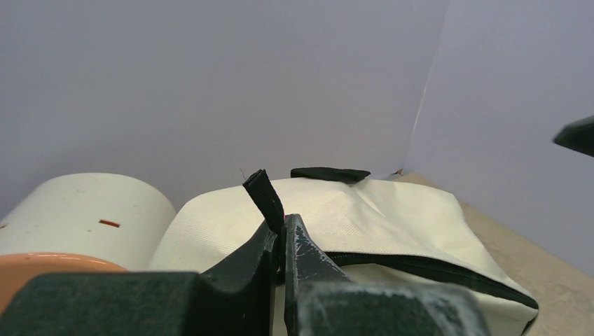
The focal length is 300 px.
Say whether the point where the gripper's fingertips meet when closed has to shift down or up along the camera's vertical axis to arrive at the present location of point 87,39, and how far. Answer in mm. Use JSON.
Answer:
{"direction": "up", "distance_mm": 205}

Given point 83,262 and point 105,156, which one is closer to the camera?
point 83,262

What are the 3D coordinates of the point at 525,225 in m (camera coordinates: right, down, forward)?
(0.571, 0.138, 0.761)

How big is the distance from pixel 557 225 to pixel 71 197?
0.959m

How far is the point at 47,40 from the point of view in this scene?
0.388 m

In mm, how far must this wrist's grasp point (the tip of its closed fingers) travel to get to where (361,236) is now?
46

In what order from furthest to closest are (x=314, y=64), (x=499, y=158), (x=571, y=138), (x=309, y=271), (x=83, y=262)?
(x=499, y=158) > (x=314, y=64) > (x=83, y=262) > (x=571, y=138) > (x=309, y=271)

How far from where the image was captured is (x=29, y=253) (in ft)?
0.972

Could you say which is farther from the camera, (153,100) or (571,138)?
(153,100)

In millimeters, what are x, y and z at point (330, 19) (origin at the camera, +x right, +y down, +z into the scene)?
(59, -303, 597)

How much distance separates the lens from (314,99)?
680mm

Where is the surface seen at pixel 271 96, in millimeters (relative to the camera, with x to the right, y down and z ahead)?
(-61, -150, 611)

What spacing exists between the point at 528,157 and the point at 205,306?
88.8cm

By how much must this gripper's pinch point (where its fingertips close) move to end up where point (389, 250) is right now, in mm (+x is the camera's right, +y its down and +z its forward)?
(55, 18, 13)

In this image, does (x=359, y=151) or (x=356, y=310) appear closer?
(x=356, y=310)

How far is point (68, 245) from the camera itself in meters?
0.313

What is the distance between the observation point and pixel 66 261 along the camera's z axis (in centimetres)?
30.3

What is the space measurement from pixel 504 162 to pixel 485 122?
11.5cm

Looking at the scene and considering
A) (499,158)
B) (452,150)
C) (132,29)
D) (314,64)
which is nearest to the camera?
(132,29)

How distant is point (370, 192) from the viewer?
0.828 feet

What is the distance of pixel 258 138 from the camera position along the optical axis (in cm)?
64.3

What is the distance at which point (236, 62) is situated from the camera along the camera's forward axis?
0.533m

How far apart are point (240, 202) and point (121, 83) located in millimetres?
369

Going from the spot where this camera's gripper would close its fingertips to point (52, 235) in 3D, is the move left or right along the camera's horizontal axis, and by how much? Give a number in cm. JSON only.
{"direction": "left", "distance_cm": 26.0}

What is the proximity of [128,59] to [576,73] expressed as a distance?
84.7 cm

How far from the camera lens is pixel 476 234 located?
0.770 m

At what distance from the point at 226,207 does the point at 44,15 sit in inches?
15.30
